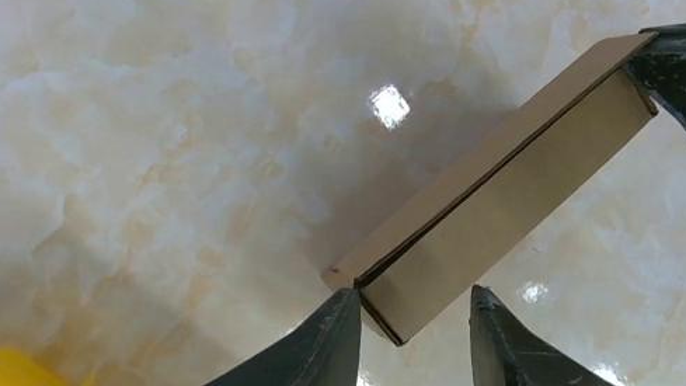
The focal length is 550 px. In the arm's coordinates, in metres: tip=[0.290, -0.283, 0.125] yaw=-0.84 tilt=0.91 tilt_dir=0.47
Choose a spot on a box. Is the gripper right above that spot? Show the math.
Box: at (484, 202)
Spot straight below the gripper: (385, 290)
Offset right in the picture ≈ 0.033 m
Offset up in the picture ≈ 0.028 m
Picture right, in the arm's axes = (cos(yaw), sin(yaw)) = (cos(-0.84), sin(-0.84)) = (0.667, -0.745)
Picture up, in the arm's axes = (-sin(yaw), cos(yaw)) = (0.745, 0.667)
Move = offset right × picture right + offset up × picture up = 0.033 × (0.667, -0.745) + 0.028 × (0.745, 0.667) = (0.043, -0.006) m
New position = tip + move = (0.290, -0.283) + (0.043, -0.006) = (0.333, -0.289) m
Distance to move = √(0.043² + (-0.006)²) = 0.043 m
Lined up (within 0.02 m)? 0.043 ≥ 0.02, so no
